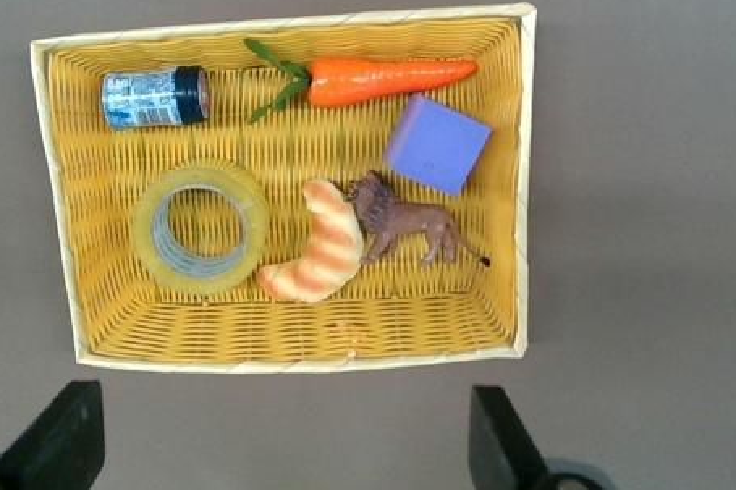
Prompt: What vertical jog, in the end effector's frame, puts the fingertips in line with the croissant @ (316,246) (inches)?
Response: down: 1.9 in

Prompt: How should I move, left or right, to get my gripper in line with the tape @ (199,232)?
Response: left

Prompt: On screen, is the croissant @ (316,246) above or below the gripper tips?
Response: above

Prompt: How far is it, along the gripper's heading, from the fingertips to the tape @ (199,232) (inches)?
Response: 16.2 in

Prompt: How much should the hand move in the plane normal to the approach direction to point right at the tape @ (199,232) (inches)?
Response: left: 4.3 in, down: 1.7 in

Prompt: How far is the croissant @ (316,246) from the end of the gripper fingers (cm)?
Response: 38.2 cm

